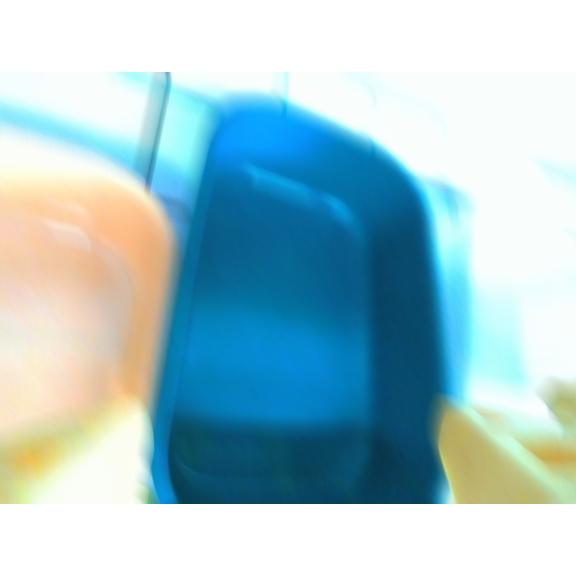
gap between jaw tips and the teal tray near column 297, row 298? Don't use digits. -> seventeen centimetres
